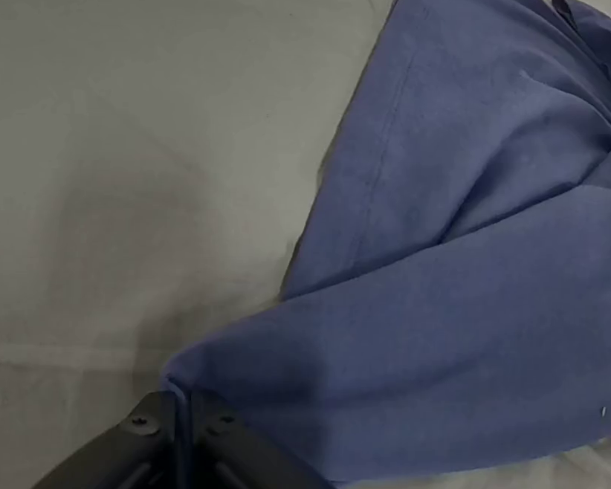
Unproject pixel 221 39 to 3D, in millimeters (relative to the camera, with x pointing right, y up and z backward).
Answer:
(-32, 88, -164)

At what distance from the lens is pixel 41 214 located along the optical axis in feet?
0.359

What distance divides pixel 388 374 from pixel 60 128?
139 millimetres

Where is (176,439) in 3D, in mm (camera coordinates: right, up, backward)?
(-27, -45, -87)

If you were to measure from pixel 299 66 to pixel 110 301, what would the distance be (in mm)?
124

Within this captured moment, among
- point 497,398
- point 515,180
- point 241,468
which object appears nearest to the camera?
point 241,468

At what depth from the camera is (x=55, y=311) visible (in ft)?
0.332

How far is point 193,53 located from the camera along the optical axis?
155mm

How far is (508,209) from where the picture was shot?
0.606 feet

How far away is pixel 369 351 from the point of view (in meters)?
0.137

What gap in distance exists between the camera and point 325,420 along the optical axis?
0.422 ft

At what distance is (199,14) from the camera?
0.167m

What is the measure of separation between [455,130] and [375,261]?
3.16 inches

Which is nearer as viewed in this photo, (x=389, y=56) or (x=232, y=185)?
(x=232, y=185)

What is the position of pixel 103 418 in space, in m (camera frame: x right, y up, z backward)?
(-0.050, -0.047, -0.096)

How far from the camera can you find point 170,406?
9.7cm

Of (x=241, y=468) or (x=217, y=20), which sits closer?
(x=241, y=468)

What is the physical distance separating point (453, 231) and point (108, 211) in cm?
13.0

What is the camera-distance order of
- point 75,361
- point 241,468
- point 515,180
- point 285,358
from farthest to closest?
point 515,180, point 285,358, point 75,361, point 241,468

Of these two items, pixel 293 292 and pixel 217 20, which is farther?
pixel 217 20

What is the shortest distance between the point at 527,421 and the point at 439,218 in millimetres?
89

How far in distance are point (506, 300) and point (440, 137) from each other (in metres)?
0.074

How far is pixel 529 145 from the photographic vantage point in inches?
8.12
